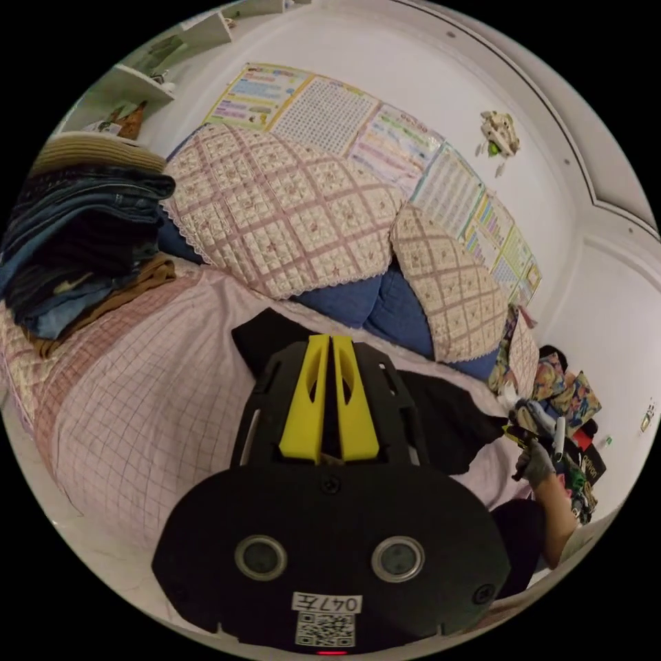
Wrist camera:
Q1. what's the real distance the point at 196,315 to the point at 465,259
In cm, please.
A1. 168.5 cm

Q2. Camera distance of the point at 465,259? In cm, please.
A2. 121.5 cm

Q3. From the camera's viewpoint, is the point at 323,321 closer in than the point at 427,184?
A3. Yep

Q4. Pick the farther one: the point at 479,270 or the point at 381,220.
A4. The point at 479,270

Q5. Estimate the camera's range to the point at 196,315. In cm, please.
A5. 53.1 cm

Q6. Need depth of the point at 394,193 from the camera. In cm, please.
A6. 105.4 cm

